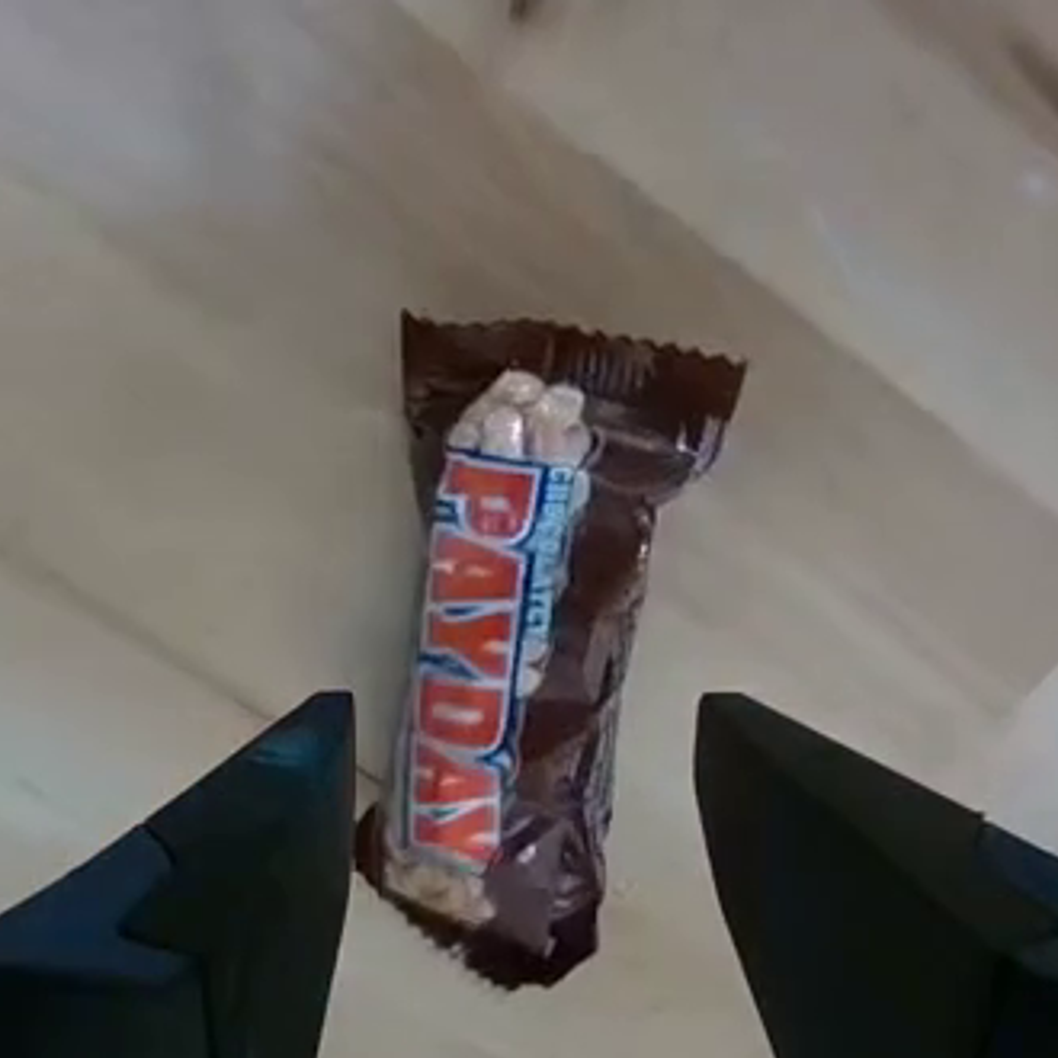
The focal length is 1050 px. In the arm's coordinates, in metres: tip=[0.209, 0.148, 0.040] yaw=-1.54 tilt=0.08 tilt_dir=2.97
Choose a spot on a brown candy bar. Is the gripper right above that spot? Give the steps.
Brown candy bar: at (524, 642)
Where the gripper would land: (540, 635)
Gap right in the image ≈ -0.002 m
Gap up in the image ≈ -0.001 m
Image right, in the arm's axes = (cos(yaw), sin(yaw)) = (cos(-1.54), sin(-1.54)) = (0.031, -1.000)
Image up, in the arm's axes = (-sin(yaw), cos(yaw)) = (1.000, 0.031)
Move = gap right × image right + gap up × image up = -0.002 × (0.031, -1.000) + (-0.001) × (1.000, 0.031) = (-0.001, 0.002) m
New position = tip + move = (0.209, 0.148) + (-0.001, 0.002) = (0.208, 0.150) m
Distance to move = √((-0.001)² + 0.002²) = 0.002 m
Lined up (within 0.02 m)? 0.002 < 0.02, so yes
